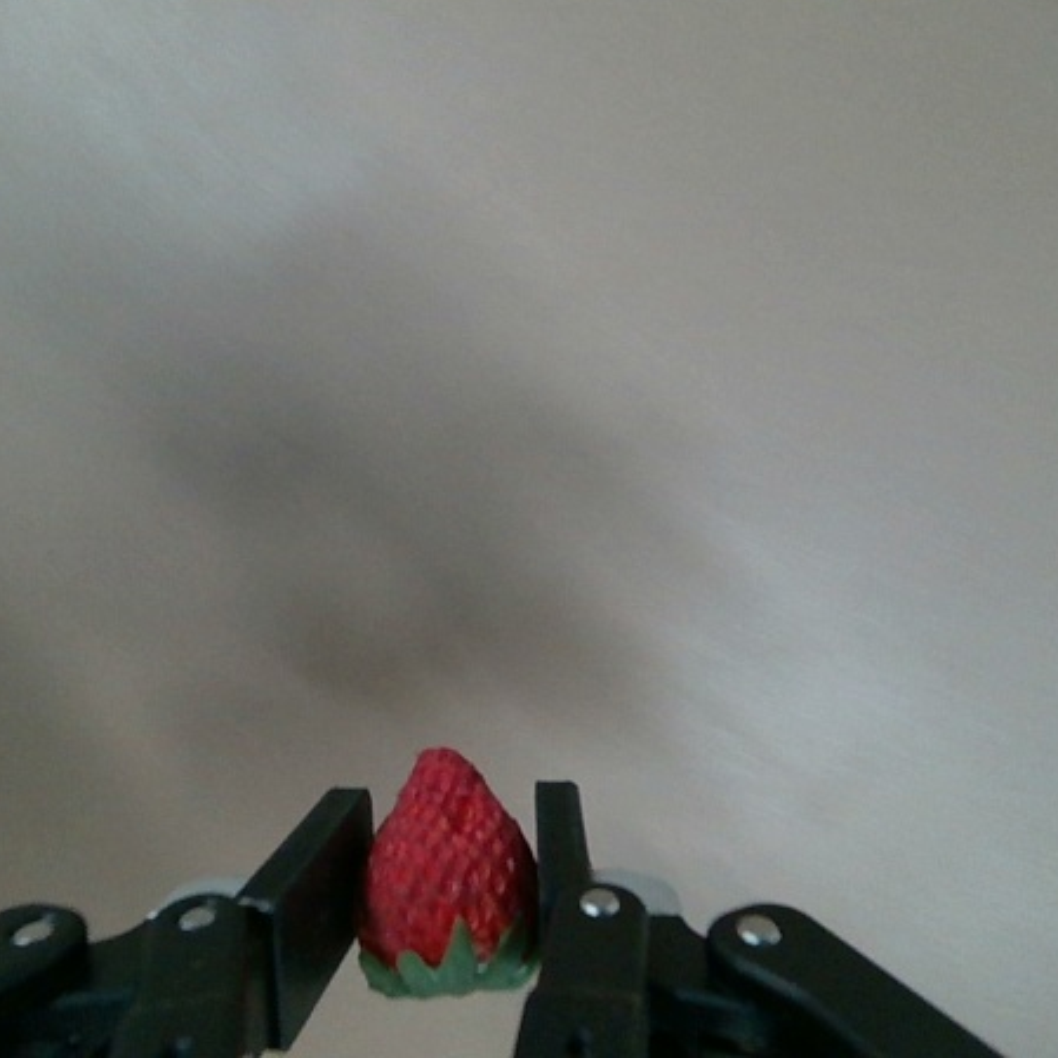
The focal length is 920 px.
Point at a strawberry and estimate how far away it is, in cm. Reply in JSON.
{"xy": [448, 875], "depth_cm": 12.9}
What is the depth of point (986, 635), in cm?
22.6
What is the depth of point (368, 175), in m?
0.24
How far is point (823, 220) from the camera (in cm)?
23.2
